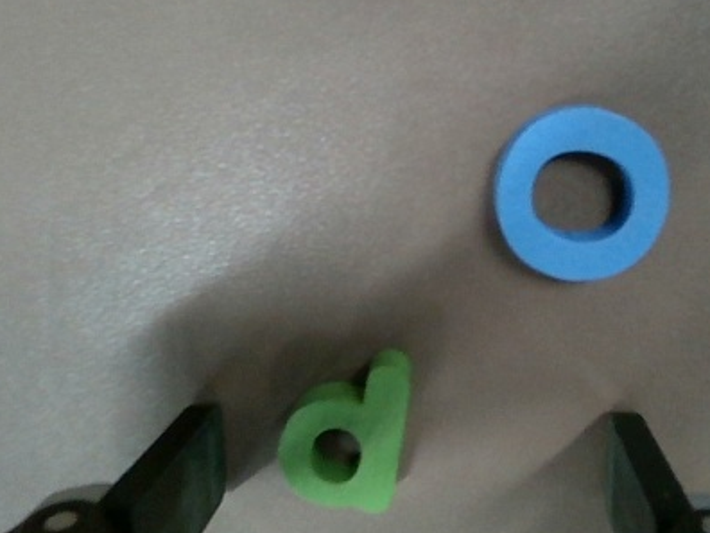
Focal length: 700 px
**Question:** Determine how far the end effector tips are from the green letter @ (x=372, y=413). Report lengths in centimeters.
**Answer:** Around 3.5 centimeters.

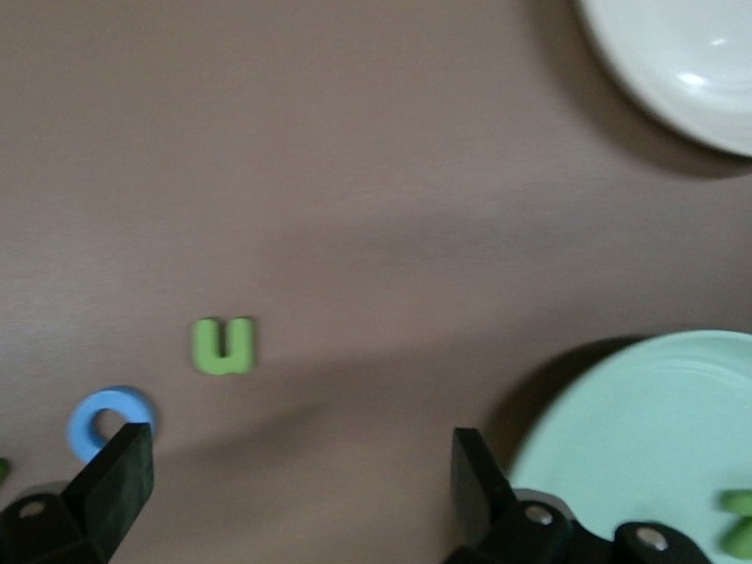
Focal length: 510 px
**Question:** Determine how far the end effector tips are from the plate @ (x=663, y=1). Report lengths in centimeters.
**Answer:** Around 27.2 centimeters.

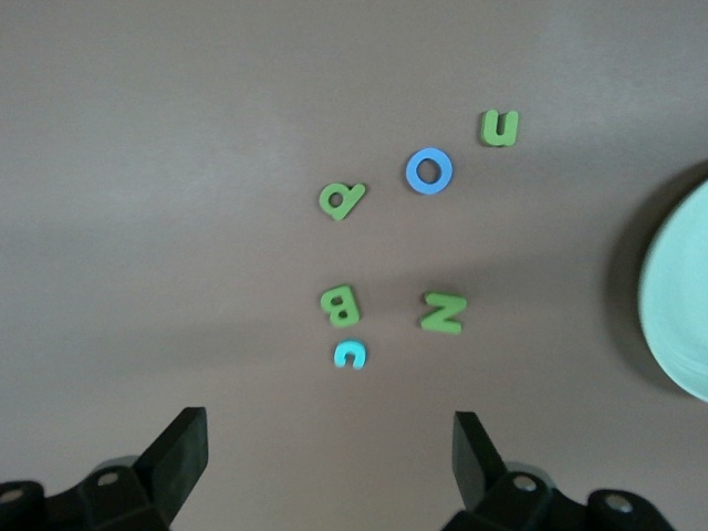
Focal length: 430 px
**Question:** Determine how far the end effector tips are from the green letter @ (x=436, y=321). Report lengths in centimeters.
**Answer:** Around 18.8 centimeters.

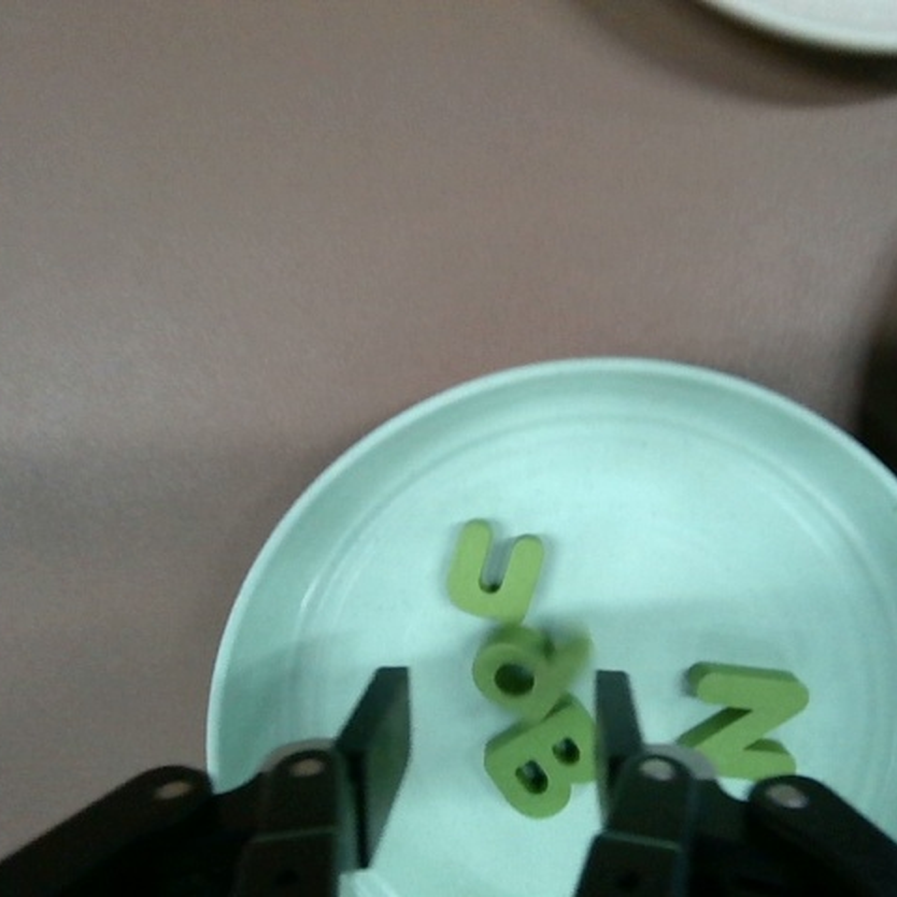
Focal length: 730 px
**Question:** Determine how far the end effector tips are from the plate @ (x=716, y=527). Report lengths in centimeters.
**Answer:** Around 7.4 centimeters.

